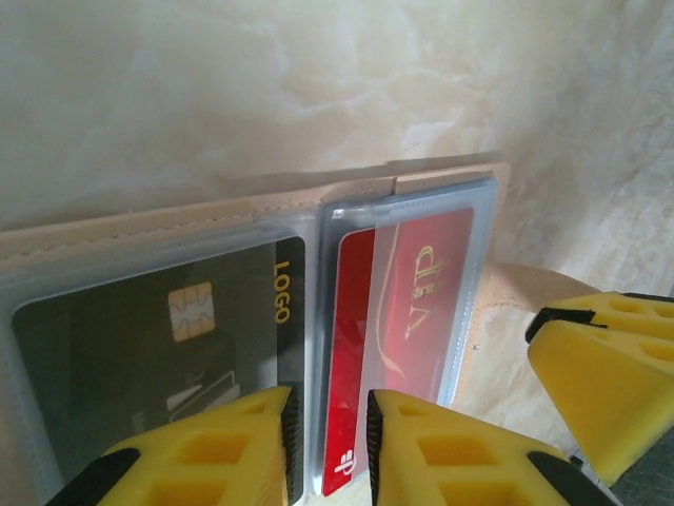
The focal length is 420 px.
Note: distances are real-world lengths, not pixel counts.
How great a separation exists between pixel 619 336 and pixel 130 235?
0.412 feet

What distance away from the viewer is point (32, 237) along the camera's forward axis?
65 millimetres

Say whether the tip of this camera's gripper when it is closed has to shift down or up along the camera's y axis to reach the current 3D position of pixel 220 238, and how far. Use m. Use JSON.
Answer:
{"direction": "up", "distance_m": 0.038}

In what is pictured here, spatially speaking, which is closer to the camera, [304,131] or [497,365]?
[304,131]

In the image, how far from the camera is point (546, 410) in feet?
0.975

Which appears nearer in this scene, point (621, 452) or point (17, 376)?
point (17, 376)

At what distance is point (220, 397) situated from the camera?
91mm

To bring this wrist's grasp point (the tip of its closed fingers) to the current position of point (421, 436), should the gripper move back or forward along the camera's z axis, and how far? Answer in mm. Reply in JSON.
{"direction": "back", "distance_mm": 25}

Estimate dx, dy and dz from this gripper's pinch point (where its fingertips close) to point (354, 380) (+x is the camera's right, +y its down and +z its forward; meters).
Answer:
(0.006, 0.000, 0.023)

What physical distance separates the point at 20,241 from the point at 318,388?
7.6 cm

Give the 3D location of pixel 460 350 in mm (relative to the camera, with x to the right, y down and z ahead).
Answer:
(50, 36, 158)

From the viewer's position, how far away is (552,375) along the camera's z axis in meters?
0.120

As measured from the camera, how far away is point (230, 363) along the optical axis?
90 mm

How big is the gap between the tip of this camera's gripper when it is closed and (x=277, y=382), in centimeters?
1.6

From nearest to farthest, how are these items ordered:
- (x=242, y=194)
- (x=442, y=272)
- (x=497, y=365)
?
(x=242, y=194)
(x=442, y=272)
(x=497, y=365)

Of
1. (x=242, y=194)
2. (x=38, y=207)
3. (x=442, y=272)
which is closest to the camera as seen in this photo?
(x=38, y=207)

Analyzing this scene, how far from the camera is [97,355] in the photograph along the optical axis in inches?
2.83

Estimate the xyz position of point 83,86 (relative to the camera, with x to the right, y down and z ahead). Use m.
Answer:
(-0.038, -0.026, 0.063)

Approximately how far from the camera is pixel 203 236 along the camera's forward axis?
8.4cm

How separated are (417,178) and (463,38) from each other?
1.56 inches

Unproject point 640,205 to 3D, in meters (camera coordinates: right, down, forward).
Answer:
(0.210, -0.035, 0.277)

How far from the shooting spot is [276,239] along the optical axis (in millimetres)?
91

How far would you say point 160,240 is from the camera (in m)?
0.079

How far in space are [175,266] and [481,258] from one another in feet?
0.372

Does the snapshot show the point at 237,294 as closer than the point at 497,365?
Yes

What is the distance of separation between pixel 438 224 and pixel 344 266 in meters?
0.036
